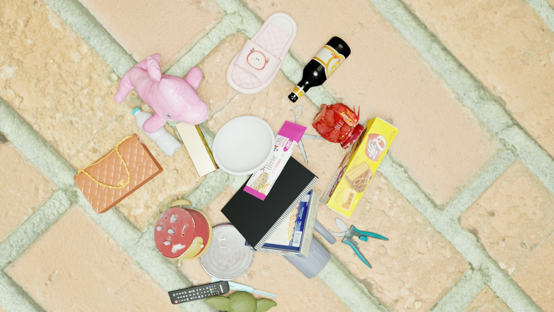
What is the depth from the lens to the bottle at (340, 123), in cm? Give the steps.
Edge pixels: (316, 113), (360, 134)
True size across the line of sight ≈ 11.3 cm
Size in the image = sqrt((360 - 316)^2 + (134 - 113)^2) = 49 px
Focal length ≈ 400 px
Distance from the camera = focal length * true size / size in the image = 400 * 11.3 / 49 = 92.2 cm
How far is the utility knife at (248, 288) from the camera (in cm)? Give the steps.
Edge pixels: (211, 280), (276, 296)
True size across the line of sight ≈ 16.3 cm
Size in the image = sqrt((276 - 211)^2 + (296 - 280)^2) = 67 px
Distance from the camera = focal length * true size / size in the image = 400 * 16.3 / 67 = 97.3 cm
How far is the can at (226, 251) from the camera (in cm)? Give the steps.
Edge pixels: (235, 227), (212, 277)
True size across the line of sight ≈ 12.9 cm
Size in the image = sqrt((235 - 212)^2 + (277 - 227)^2) = 55 px
Distance from the camera = focal length * true size / size in the image = 400 * 12.9 / 55 = 93.8 cm
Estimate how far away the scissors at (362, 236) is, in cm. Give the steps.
Edge pixels: (335, 218), (371, 268)
True size across the line of sight ≈ 14.9 cm
Size in the image = sqrt((371 - 335)^2 + (268 - 218)^2) = 62 px
Distance from the camera = focal length * true size / size in the image = 400 * 14.9 / 62 = 96.1 cm
